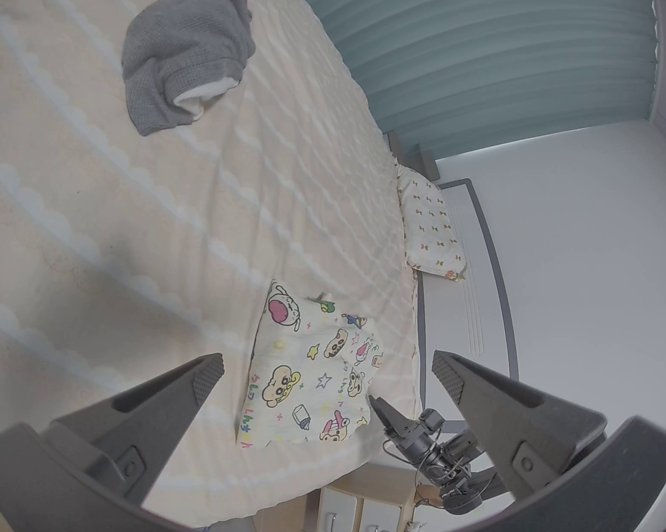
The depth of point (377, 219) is 715 millimetres.
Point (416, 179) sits 1188 millimetres from the camera.
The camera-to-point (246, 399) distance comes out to 205 millimetres.
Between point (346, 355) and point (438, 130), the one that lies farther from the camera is point (438, 130).
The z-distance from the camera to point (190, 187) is 185 millimetres.
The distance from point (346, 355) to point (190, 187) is 315 millimetres.
